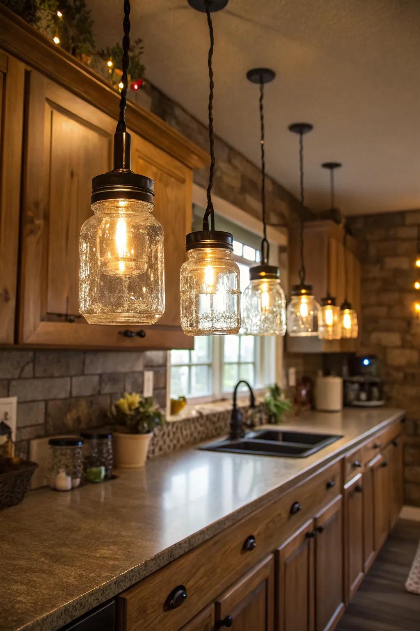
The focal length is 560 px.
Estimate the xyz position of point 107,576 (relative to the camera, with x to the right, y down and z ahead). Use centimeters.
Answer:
(-22, 56, 121)

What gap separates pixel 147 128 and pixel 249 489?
1.39m

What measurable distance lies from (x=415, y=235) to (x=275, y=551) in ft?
13.3

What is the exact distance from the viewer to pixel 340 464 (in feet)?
9.80

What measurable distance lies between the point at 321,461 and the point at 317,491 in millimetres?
148

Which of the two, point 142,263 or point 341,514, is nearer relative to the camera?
point 142,263

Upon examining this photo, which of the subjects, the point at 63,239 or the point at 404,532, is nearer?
the point at 63,239

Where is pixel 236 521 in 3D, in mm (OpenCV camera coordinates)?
(86, 656, 1776)

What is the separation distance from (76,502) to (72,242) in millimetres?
824

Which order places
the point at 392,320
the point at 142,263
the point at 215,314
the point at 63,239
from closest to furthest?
the point at 142,263 → the point at 215,314 → the point at 63,239 → the point at 392,320

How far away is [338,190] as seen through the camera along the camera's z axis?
4.69 m

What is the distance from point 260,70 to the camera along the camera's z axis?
263cm

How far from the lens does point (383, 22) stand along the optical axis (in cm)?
224

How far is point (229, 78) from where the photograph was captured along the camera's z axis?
273 centimetres

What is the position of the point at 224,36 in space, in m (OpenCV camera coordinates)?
(0.06, -1.18, 2.36)

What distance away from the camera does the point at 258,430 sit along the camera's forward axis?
351cm

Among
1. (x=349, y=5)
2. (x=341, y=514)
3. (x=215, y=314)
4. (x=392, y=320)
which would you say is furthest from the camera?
(x=392, y=320)

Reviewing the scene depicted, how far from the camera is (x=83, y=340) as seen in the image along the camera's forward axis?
5.81ft

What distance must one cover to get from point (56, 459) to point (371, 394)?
3.81 m

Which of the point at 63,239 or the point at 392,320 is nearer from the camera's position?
the point at 63,239

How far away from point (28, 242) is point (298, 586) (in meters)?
1.73

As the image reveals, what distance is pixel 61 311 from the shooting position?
1671 mm

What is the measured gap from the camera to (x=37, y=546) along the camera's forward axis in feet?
4.49
